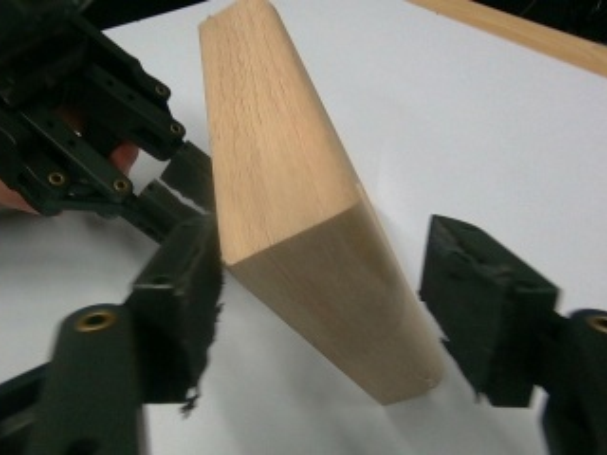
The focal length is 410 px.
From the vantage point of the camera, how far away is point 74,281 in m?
0.213

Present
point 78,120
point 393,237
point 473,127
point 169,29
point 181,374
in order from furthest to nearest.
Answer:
point 169,29, point 473,127, point 393,237, point 78,120, point 181,374

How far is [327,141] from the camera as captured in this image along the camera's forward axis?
0.306 feet

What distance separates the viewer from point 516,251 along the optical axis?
0.222m

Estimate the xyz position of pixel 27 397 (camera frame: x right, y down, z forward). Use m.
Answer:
(-0.041, 0.025, 0.058)

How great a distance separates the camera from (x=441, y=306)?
0.091 metres

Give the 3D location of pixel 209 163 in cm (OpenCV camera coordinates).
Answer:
(-4.4, -3.0, 19.2)

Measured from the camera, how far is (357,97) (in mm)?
324

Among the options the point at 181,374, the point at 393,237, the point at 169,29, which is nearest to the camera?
the point at 181,374

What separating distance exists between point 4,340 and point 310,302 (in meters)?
0.178

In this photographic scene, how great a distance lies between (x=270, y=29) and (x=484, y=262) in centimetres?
9.9

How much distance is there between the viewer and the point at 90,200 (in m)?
0.159

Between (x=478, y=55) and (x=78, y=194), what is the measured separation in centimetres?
34.3

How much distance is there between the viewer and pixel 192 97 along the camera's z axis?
331mm

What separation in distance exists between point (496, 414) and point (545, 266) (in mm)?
86

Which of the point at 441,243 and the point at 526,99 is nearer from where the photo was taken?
the point at 441,243

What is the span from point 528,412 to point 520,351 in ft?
0.394

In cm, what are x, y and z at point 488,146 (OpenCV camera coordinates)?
(12.2, -5.3, 27.9)

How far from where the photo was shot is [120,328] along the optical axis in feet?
0.204

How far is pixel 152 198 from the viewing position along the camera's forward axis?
0.538 feet

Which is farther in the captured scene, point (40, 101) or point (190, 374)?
point (40, 101)

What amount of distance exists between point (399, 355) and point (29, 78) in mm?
168

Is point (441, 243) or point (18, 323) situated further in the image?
point (18, 323)
